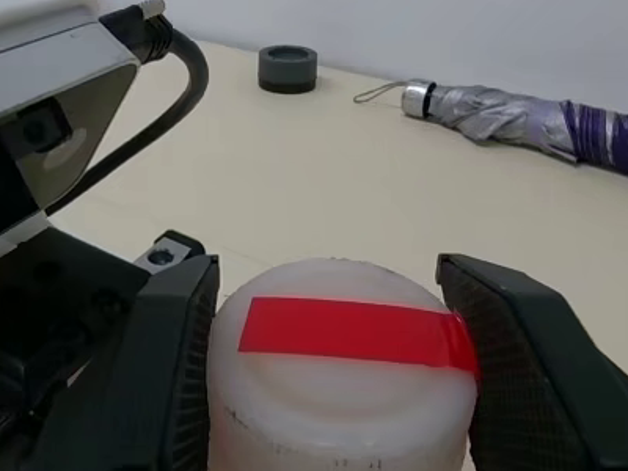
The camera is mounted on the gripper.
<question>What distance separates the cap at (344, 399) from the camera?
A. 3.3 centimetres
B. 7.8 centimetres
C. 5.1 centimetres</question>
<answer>B</answer>
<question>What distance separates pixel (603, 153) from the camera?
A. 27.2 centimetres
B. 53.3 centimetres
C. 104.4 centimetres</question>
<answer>B</answer>
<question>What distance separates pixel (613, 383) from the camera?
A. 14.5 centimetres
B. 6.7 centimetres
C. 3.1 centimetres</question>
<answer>B</answer>
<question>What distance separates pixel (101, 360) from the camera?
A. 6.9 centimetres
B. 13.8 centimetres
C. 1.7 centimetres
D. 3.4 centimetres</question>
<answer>A</answer>
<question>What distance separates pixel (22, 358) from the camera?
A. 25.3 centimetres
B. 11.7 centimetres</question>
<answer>B</answer>
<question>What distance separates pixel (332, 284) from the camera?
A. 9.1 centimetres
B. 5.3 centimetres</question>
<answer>A</answer>
